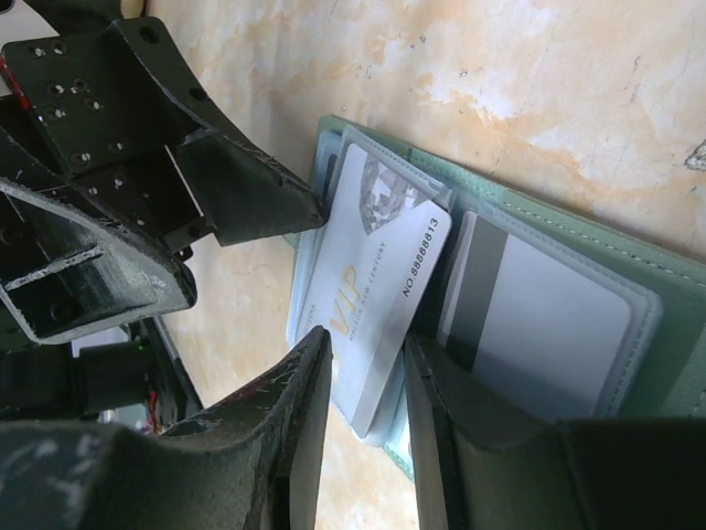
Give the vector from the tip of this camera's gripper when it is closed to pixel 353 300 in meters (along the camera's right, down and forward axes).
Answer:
(-0.005, -0.009, 0.012)

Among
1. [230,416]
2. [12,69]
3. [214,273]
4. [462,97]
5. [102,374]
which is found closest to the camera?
[230,416]

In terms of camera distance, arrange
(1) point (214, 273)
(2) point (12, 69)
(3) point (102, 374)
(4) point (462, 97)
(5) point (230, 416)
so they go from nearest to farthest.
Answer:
(5) point (230, 416) < (4) point (462, 97) < (2) point (12, 69) < (1) point (214, 273) < (3) point (102, 374)

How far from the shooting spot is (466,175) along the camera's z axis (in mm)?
130

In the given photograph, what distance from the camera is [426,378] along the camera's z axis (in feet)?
0.326

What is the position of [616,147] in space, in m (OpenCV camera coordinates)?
(0.055, -0.025, 0.097)

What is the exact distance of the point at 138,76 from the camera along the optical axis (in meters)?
0.202

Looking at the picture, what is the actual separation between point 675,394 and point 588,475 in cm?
7.3

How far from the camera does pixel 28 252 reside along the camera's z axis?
0.565ft

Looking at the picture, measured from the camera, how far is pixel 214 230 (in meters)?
0.221

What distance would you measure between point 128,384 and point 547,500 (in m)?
0.481

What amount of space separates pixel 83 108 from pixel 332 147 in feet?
0.328

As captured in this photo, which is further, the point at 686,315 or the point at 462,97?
the point at 462,97

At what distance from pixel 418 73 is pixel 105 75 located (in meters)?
0.135

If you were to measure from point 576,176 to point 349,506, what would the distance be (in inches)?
6.47

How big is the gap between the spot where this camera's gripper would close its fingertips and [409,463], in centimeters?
5.0

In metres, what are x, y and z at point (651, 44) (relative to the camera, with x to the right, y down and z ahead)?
(0.058, -0.043, 0.089)

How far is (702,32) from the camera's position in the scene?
8.2 cm

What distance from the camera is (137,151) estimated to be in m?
0.206

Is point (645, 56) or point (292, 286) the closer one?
point (645, 56)

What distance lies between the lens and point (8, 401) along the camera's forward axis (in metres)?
0.379

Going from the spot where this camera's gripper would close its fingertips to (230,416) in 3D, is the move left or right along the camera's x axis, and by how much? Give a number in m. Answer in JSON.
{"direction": "left", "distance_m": 0.026}

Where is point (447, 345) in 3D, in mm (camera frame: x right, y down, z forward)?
(26, 22, 130)

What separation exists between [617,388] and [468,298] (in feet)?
0.138

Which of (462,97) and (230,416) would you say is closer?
(230,416)

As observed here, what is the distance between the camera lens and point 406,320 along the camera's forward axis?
140 millimetres

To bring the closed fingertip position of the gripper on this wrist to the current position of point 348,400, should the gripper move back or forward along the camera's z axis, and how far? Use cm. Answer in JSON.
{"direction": "forward", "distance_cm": 1.9}
